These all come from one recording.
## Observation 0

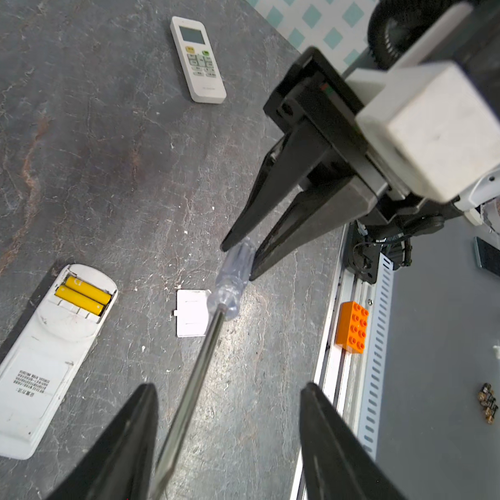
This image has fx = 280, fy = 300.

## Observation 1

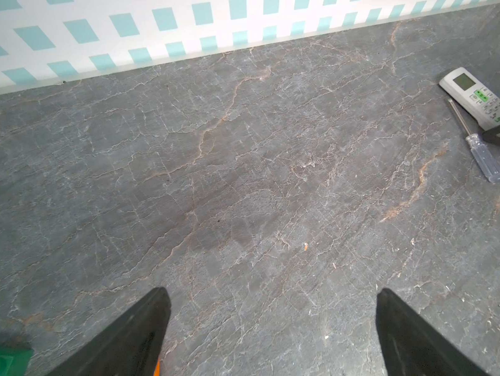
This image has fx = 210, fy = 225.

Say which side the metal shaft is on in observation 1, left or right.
right

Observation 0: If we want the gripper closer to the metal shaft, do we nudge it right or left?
left

